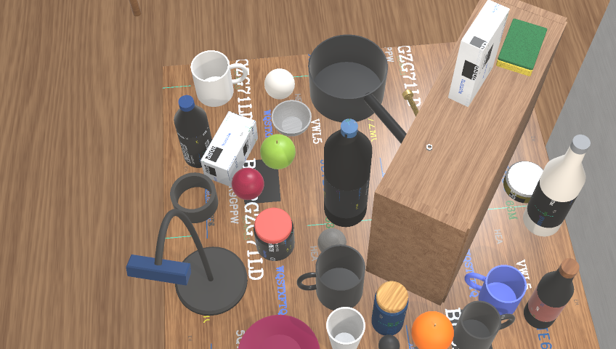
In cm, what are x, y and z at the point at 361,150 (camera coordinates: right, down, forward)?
(9.5, -4.2, 148.9)

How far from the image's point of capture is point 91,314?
225.7cm

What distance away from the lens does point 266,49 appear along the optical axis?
268.7cm

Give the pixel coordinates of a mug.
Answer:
(337, 274)

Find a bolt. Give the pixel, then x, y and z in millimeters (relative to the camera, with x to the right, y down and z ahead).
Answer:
(409, 97), at (222, -170, 1837)

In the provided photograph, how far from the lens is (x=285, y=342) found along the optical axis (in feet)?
5.192

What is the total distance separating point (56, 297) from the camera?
2.283m

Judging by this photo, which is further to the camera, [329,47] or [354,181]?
[329,47]

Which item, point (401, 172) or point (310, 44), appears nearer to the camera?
point (401, 172)

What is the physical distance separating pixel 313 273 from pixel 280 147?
29.9 cm

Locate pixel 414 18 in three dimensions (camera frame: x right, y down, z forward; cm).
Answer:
(34.8, -50.9, 273.8)

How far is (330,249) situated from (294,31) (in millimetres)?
1300

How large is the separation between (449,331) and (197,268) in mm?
498

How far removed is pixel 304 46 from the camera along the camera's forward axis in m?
2.690

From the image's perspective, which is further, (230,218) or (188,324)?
(230,218)

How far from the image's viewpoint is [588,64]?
2.030 metres

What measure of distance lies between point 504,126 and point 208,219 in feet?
2.082

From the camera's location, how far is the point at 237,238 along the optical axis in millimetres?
1695

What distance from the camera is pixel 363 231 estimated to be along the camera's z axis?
1698mm
